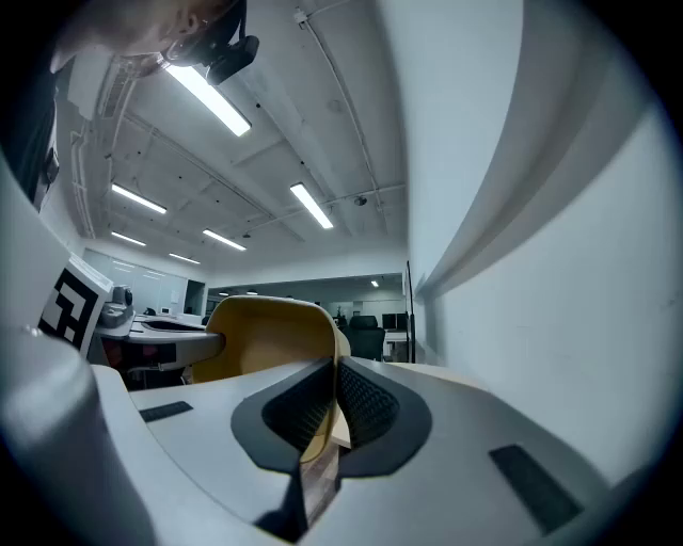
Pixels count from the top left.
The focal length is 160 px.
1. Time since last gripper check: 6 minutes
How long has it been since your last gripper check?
6 minutes
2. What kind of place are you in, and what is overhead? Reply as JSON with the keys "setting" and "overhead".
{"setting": "indoor office-like room", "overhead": "white ceiling with long lights"}
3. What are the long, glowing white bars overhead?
They are ceiling lights.
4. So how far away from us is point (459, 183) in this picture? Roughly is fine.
0.5 metres
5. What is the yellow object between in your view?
It is between the dark, textured jaws of your gripper.
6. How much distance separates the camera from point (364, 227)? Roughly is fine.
3.8 metres
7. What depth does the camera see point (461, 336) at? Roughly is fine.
0.9 metres
